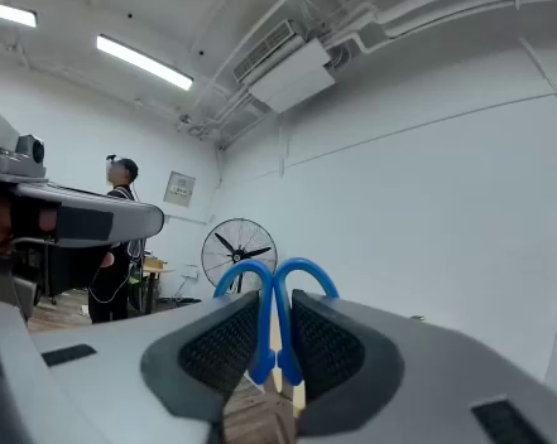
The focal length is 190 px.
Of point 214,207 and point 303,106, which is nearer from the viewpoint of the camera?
point 303,106

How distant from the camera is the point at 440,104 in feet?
3.229

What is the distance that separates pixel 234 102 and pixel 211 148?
1.198 metres

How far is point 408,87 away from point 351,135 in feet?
2.152

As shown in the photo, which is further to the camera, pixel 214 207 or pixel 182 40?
pixel 214 207

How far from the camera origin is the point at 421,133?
3.594 feet

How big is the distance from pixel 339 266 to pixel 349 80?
1895 millimetres

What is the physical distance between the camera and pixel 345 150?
156.3cm

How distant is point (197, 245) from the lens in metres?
3.061

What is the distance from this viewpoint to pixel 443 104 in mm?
963

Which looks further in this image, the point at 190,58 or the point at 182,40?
the point at 190,58

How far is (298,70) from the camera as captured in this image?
145.1 centimetres

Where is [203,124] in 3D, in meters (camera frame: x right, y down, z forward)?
(-1.212, -1.551, 2.707)

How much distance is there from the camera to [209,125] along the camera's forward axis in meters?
2.721

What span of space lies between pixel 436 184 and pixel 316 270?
1.354m

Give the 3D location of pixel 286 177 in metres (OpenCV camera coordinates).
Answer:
(0.084, -0.491, 2.054)

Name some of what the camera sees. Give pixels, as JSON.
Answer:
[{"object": "blue scissors", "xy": [241, 275]}]

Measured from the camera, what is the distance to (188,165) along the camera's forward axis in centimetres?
295.1
